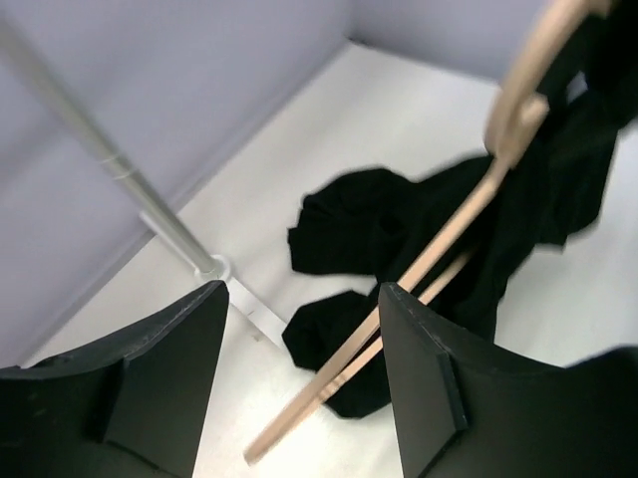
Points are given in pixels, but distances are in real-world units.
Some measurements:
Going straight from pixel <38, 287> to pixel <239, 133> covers 415 mm.
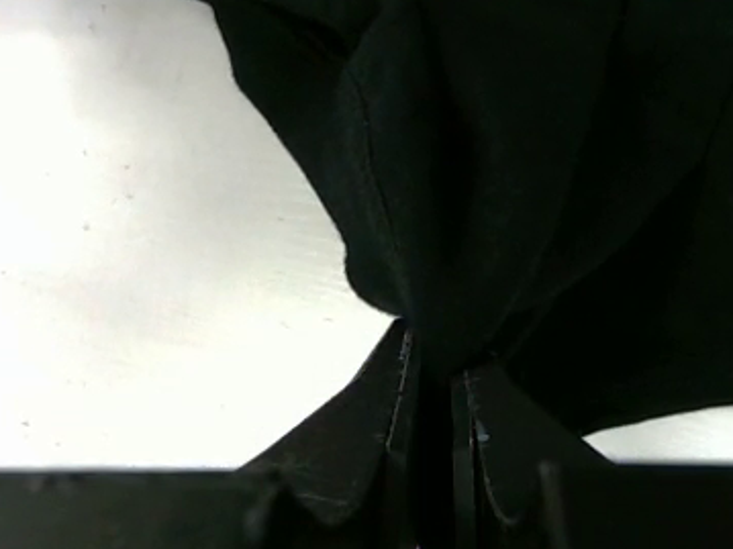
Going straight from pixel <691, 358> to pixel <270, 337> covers 124 mm.
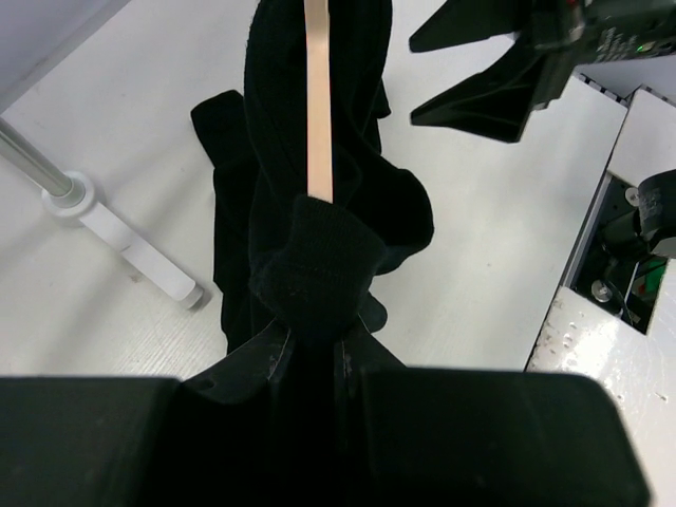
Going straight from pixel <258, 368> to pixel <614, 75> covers 814 mm.
